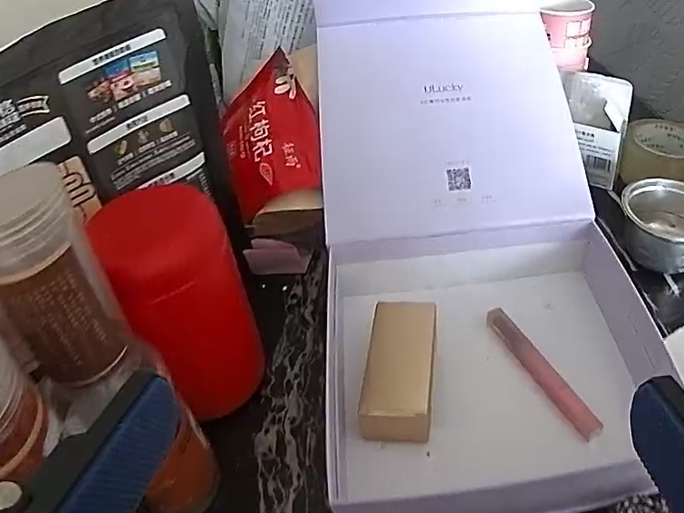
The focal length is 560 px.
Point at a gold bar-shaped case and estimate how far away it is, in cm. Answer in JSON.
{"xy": [398, 371], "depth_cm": 35.4}
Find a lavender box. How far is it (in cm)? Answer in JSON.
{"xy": [474, 493], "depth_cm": 26.6}
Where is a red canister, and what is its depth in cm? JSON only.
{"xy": [179, 299], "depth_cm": 30.7}
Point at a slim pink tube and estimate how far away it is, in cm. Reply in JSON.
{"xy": [544, 372], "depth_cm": 37.4}
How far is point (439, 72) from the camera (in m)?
0.491
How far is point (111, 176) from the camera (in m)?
0.363
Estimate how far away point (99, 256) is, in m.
0.295
